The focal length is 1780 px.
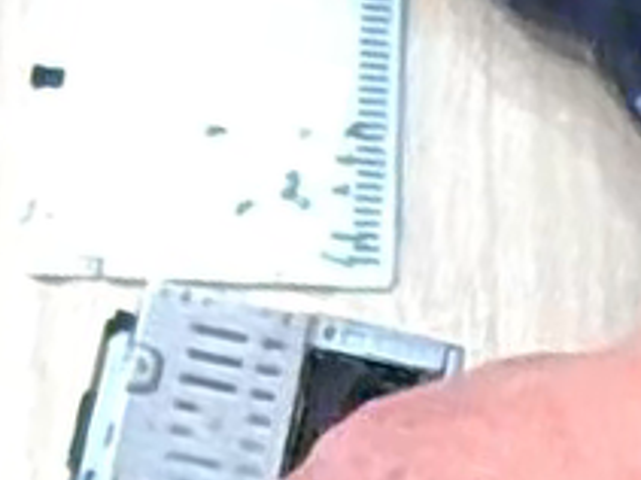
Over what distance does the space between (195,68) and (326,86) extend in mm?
58

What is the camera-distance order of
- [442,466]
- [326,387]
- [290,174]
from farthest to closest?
[290,174], [326,387], [442,466]

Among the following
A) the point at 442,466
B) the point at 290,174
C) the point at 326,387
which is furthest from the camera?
the point at 290,174

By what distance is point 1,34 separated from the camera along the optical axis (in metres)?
0.780

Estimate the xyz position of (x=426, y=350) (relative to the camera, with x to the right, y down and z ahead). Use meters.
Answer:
(0.033, 0.035, 0.555)

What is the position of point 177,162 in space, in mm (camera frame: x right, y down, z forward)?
(-62, -33, 768)

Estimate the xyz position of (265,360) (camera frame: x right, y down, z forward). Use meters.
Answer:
(-0.017, 0.037, 0.547)

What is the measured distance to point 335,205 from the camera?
30.05 inches

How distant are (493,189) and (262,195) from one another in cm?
10.0

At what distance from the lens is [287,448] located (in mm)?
544

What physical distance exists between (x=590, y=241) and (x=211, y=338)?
0.269 meters

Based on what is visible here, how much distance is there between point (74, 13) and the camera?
2.567ft

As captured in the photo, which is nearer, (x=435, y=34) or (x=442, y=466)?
(x=442, y=466)

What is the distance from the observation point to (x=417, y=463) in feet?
1.214

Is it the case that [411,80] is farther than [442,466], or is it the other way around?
[411,80]

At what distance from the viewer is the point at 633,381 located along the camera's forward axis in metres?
0.368

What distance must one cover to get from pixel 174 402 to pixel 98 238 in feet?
0.745

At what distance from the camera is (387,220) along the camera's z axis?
0.764 metres

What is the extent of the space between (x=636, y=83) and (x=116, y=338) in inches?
9.30

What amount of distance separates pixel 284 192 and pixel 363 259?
4.5cm

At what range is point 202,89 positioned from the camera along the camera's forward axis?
776 millimetres

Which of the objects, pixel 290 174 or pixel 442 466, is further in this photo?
pixel 290 174

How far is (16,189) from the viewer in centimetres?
76.4
